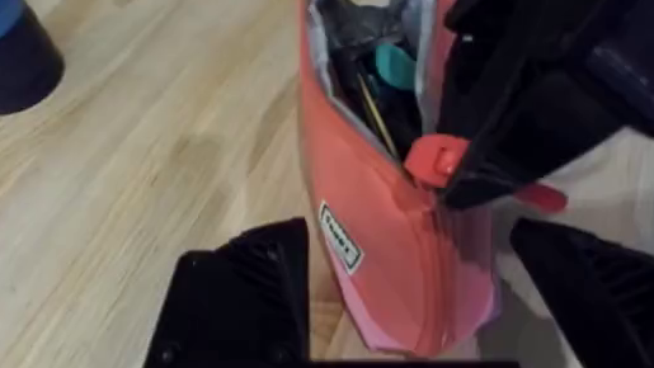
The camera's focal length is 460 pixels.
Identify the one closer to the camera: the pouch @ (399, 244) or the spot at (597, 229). the pouch @ (399, 244)
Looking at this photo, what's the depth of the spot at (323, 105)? 220 mm
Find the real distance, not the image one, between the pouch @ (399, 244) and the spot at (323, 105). 74 mm
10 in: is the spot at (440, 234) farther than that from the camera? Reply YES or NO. NO
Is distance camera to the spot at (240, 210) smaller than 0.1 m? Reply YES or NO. NO
